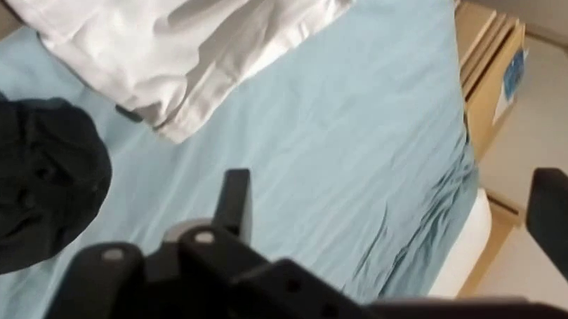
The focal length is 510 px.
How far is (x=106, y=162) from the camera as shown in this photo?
447 millimetres

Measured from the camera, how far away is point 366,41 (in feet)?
2.566

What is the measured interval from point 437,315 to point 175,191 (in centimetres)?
54.1

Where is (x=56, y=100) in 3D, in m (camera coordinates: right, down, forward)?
(-0.189, -0.049, 0.431)

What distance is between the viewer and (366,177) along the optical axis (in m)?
1.040

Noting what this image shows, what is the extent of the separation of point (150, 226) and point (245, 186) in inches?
19.21

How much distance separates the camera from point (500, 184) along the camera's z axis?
80.14 inches

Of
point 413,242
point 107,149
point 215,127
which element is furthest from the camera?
point 413,242

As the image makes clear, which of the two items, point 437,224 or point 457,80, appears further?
point 437,224

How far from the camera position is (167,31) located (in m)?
0.453

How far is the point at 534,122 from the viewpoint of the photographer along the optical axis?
2.087 metres

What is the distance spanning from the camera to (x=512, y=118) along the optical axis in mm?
2130

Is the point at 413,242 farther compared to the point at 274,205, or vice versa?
the point at 413,242

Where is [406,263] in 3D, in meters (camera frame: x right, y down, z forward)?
(0.357, 0.303, 1.511)

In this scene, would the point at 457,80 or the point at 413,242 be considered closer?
the point at 457,80

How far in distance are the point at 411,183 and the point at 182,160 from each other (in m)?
0.807

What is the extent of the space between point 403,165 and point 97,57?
0.869 metres

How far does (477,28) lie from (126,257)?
6.058 feet

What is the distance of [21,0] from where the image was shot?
1.137 feet

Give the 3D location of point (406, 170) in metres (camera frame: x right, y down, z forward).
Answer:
(0.289, 0.024, 1.208)

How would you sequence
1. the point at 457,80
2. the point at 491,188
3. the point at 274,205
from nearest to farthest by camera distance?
1. the point at 274,205
2. the point at 457,80
3. the point at 491,188

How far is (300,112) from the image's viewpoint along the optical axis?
2.438 ft

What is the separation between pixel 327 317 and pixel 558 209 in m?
0.091
